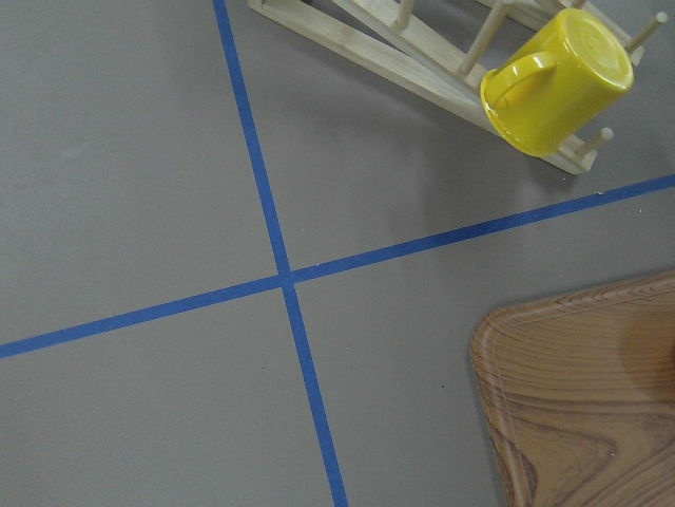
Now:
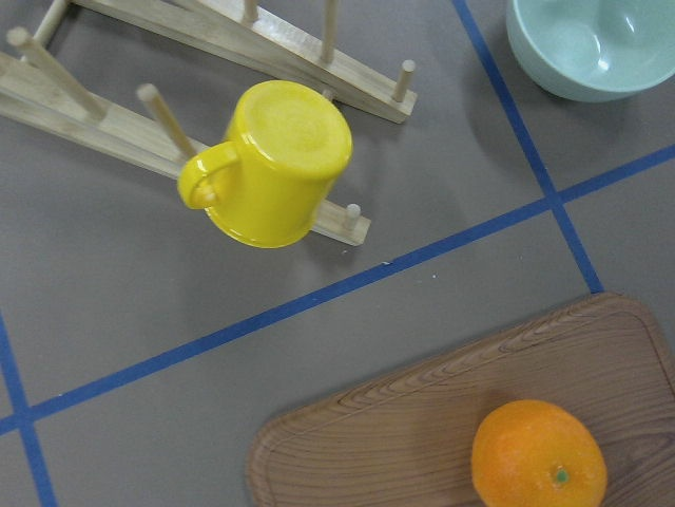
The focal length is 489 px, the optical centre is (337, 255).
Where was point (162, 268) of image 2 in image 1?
[408, 172]
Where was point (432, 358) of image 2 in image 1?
[638, 278]
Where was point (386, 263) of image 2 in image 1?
[600, 193]
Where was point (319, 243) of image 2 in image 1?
[541, 169]
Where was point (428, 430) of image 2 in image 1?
[634, 336]
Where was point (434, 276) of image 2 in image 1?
[641, 210]
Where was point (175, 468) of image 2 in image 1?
[409, 339]
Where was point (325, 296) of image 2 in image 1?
[545, 214]
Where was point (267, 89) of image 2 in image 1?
[573, 14]
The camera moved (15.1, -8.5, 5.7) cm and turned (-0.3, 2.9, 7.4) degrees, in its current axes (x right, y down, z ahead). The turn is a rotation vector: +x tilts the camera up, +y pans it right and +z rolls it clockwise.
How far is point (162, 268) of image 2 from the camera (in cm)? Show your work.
Same point in image 1: (408, 172)
Lens distortion: small
Without the rotation = (408, 172) rotated by (0.3, -2.9, -7.4) degrees = (372, 163)
Parallax in x = 372 - 162 = 210 px
Pixels from centre = 372 - 337 = 35 px
Depth = (focal length * move right - pixels from centre * move ahead) / parallax = (489 * 15.1 - 35 * 5.7) / 210 = (7383.9 - 199.5) / 210 = 7184.4 / 210 = 34.2 cm
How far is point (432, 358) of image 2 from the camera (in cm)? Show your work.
Same point in image 1: (638, 278)
Lens distortion: small
Without the rotation = (638, 278) rotated by (0.3, -2.9, -7.4) degrees = (605, 239)
Parallax in x = 605 - 432 = 173 px
Pixels from centre = 605 - 337 = 268 px
Depth = (focal length * move right - pixels from centre * move ahead) / parallax = (489 * 15.1 - 268 * 5.7) / 173 = (7383.9 - 1527.6) / 173 = 5856.3 / 173 = 33.9 cm
